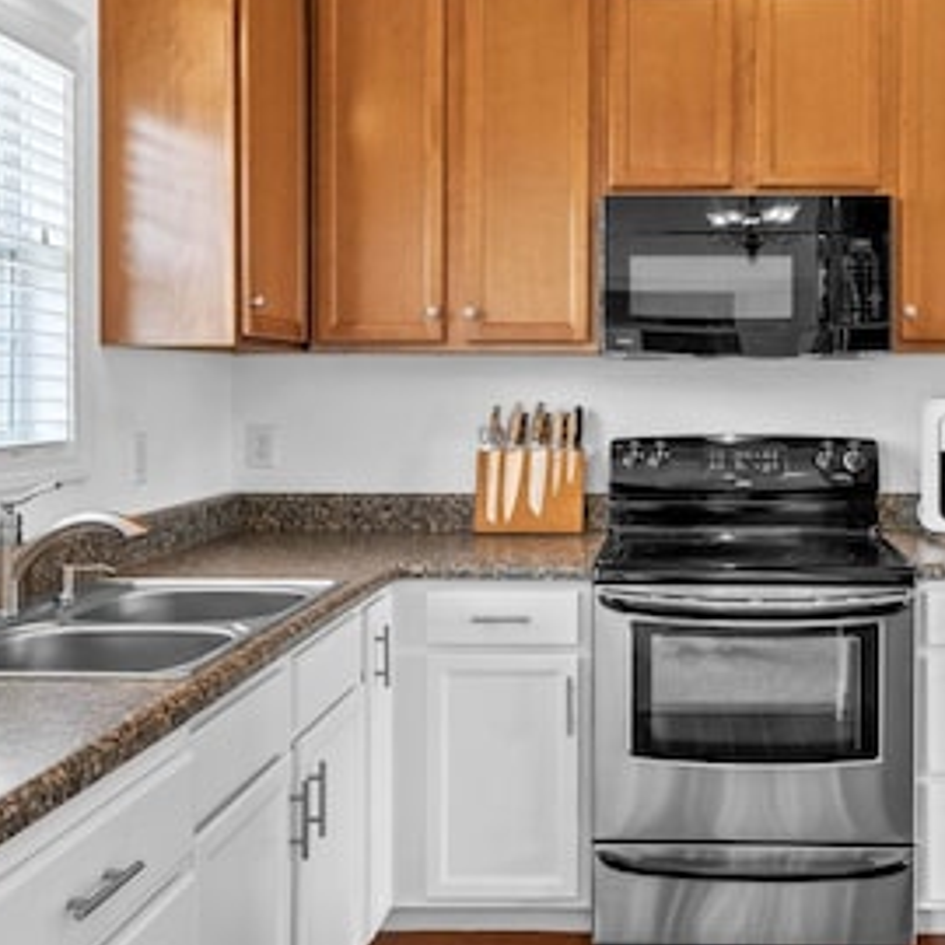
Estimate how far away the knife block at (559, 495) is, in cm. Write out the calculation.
Opposite edges: (474, 496), (586, 496)
Physical size ≈ 28.7 cm
Apparent size = 586 - 474 = 112 px
Focal length ≈ 1390 px
Depth = focal length · physical size / apparent size = 1390 · 28.7 / 112 = 356.2 cm
